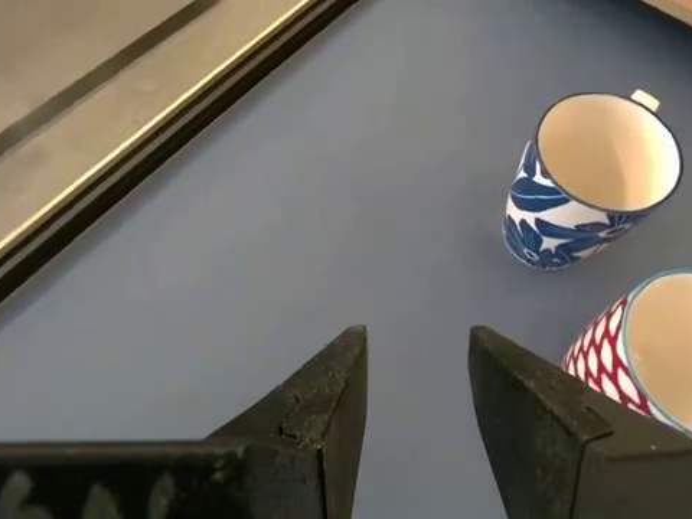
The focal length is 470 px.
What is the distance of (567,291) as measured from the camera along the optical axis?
0.331 m

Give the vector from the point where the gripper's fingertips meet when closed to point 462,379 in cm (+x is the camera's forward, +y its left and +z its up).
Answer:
(20.3, -6.1, -6.2)

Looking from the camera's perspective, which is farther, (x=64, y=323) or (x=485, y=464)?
(x=64, y=323)

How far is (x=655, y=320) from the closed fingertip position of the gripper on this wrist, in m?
0.221

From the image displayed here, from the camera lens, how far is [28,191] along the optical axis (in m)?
1.434

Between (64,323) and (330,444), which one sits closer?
(330,444)

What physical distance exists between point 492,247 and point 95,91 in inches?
63.58

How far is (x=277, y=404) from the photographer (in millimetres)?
69

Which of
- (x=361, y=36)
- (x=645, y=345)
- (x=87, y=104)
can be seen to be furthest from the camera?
(x=87, y=104)

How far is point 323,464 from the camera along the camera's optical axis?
0.060m

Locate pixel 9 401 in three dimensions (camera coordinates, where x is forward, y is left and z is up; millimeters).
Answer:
(321, 222, -94)

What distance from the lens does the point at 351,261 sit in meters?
0.348

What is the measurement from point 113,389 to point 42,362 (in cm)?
5.5

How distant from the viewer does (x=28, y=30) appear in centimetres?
168.3

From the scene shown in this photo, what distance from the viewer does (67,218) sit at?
35.5 centimetres

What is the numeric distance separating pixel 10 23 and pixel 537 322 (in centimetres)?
208.1

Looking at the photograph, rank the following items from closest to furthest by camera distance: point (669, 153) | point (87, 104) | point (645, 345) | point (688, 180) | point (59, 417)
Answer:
point (669, 153) < point (645, 345) < point (59, 417) < point (688, 180) < point (87, 104)

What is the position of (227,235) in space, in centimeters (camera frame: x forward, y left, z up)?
(36.0, 8.9, 1.8)

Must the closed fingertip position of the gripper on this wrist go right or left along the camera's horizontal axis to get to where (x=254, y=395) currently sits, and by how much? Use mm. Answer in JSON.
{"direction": "left", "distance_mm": 78}

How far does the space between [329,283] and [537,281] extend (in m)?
0.153

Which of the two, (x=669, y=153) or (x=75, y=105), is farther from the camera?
(x=75, y=105)

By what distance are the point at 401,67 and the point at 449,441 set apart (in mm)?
315

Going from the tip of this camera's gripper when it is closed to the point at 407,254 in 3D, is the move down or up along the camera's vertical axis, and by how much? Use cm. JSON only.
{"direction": "up", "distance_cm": 2.4}

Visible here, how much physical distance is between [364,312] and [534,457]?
26.3 centimetres

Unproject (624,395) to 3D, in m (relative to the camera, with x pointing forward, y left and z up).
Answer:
(0.218, -0.137, -0.067)

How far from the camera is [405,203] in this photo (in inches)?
14.33

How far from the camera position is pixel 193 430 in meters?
0.308
